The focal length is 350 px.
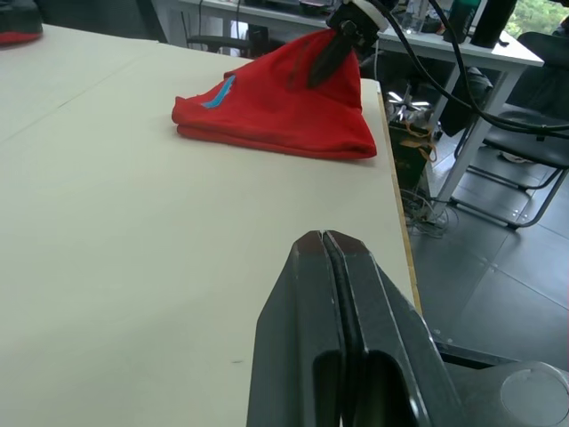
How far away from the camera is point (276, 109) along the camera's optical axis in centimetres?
42.4

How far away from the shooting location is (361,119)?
42.1cm

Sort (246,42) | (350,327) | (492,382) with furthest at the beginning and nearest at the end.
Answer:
(246,42), (492,382), (350,327)

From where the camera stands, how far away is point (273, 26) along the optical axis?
1.002 metres

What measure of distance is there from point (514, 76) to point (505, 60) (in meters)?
0.060

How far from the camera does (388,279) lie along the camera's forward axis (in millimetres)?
71

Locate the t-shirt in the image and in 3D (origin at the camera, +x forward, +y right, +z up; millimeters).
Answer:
(276, 107), at (424, -10, 127)

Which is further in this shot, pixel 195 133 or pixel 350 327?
pixel 195 133

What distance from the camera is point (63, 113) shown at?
390 millimetres

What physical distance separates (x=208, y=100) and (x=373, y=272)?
39.0cm

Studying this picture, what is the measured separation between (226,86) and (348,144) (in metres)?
0.169

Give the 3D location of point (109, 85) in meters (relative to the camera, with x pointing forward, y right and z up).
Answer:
(0.465, -0.232, 0.169)

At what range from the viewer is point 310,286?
0.223ft

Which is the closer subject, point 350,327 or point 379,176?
point 350,327

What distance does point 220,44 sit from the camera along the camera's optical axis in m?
1.110

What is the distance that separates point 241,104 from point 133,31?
676 mm

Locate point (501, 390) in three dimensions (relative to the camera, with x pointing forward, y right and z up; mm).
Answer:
(325, 204, -167)

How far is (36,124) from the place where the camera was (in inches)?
14.32
